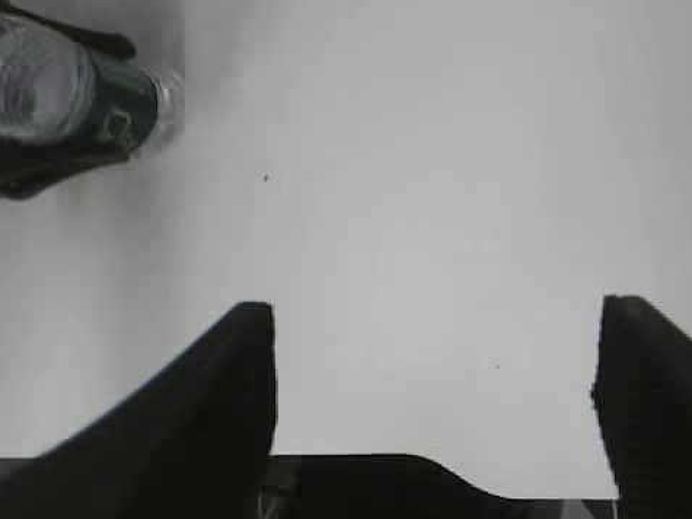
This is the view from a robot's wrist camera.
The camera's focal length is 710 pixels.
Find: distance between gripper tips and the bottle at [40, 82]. 283 mm
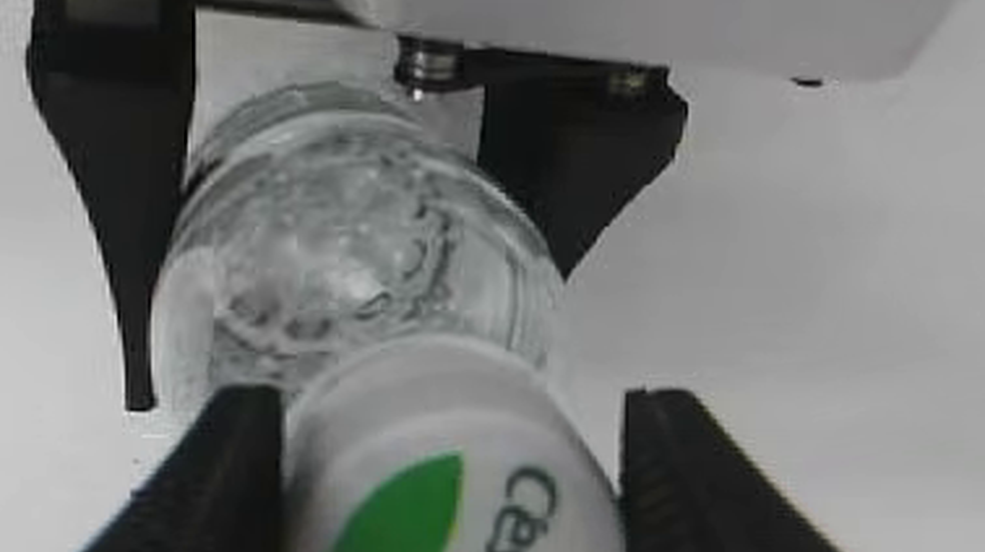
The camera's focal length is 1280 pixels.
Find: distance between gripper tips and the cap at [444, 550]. 17 mm
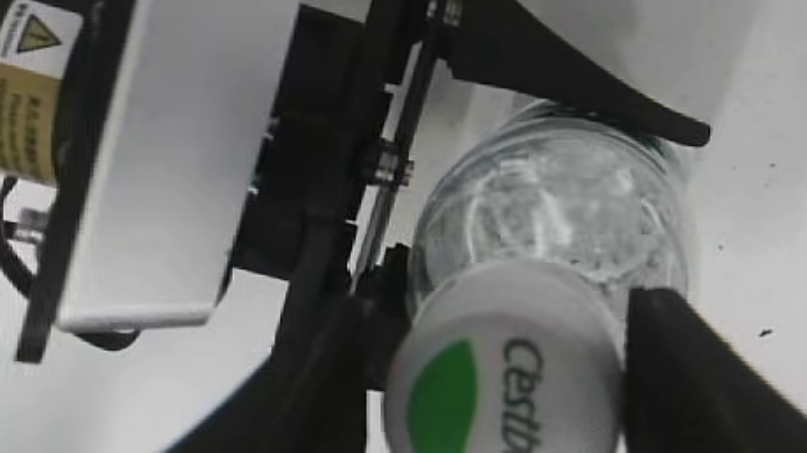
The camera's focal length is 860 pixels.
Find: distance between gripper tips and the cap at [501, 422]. 15 mm
